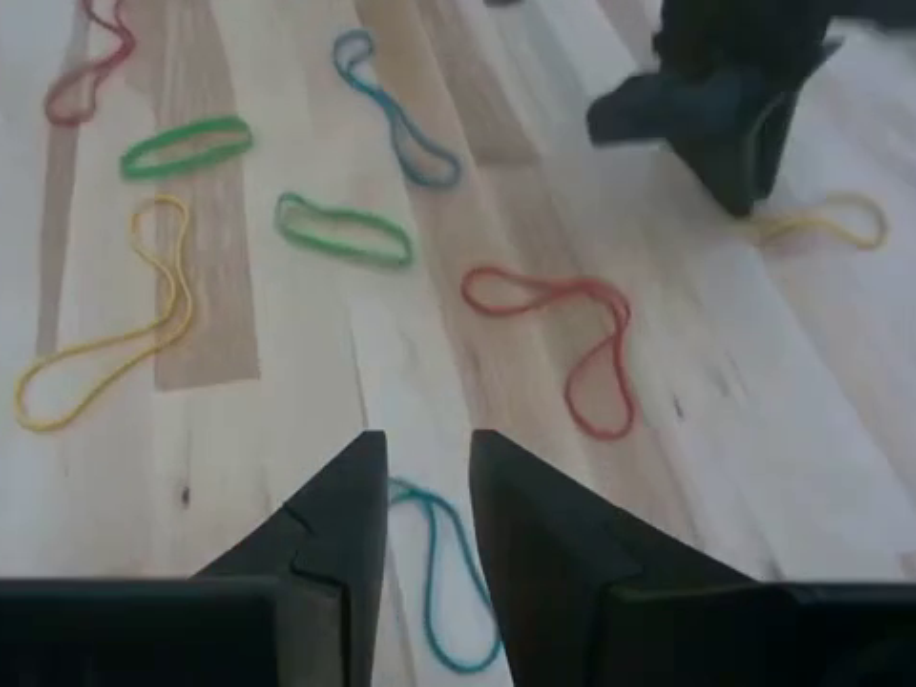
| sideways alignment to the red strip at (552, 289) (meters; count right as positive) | 0.08 |
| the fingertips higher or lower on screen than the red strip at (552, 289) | lower |
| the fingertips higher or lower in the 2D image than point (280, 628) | higher |
